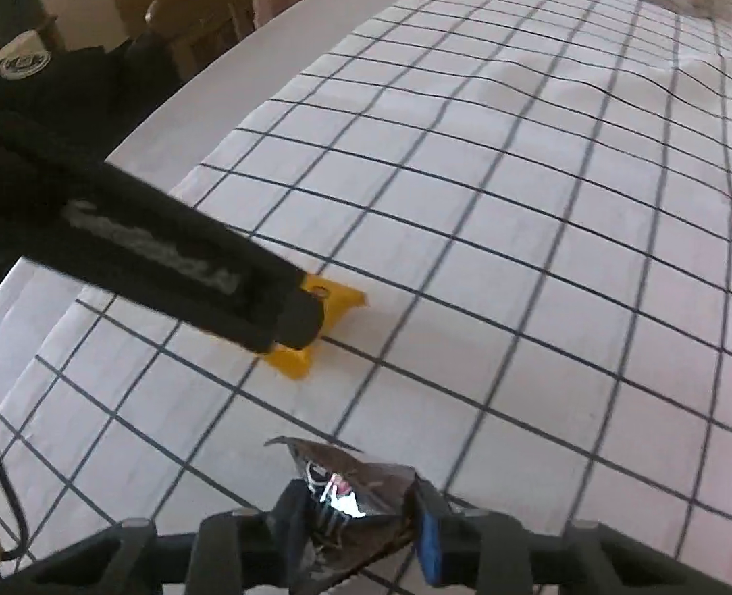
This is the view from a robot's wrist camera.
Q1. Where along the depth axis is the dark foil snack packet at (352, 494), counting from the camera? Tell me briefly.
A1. Looks like 0.123 metres.

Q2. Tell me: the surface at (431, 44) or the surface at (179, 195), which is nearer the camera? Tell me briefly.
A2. The surface at (179, 195).

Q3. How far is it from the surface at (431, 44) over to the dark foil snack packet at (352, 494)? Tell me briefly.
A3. ~0.370 metres

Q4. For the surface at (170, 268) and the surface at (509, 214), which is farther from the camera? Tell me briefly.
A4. Farther: the surface at (509, 214)

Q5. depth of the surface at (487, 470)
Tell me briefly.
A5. Close to 0.176 metres.

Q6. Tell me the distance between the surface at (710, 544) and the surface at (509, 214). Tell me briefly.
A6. 0.183 metres or so.

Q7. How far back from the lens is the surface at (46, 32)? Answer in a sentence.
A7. The depth is 1.354 metres.

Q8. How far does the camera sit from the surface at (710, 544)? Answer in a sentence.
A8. I'd say 0.145 metres.

